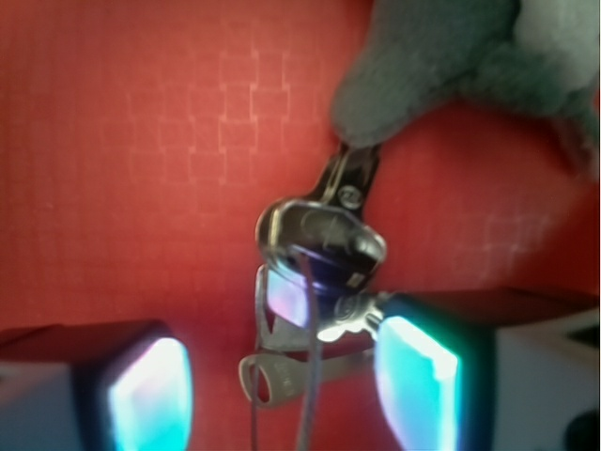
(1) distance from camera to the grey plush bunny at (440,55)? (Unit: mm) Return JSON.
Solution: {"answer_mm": 55}
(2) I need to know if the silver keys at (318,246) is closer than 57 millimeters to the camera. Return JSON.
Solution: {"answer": false}
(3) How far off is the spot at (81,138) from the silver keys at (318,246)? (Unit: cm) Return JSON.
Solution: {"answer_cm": 7}
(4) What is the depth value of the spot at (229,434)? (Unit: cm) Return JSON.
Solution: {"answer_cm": 10}
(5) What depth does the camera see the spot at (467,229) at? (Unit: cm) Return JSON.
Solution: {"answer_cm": 8}
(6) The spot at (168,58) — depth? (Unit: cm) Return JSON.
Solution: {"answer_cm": 8}
